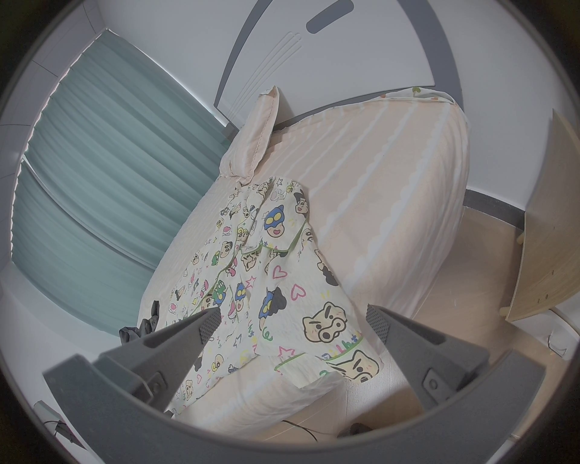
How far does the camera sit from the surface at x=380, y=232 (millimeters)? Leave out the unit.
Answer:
181
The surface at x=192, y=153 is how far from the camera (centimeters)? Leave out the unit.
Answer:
133.4
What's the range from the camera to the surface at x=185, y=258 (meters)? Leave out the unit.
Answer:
0.630
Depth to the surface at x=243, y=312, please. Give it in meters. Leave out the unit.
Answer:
0.231
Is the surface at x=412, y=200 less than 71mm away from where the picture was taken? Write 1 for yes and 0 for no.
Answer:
0
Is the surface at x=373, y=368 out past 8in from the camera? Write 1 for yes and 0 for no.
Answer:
0
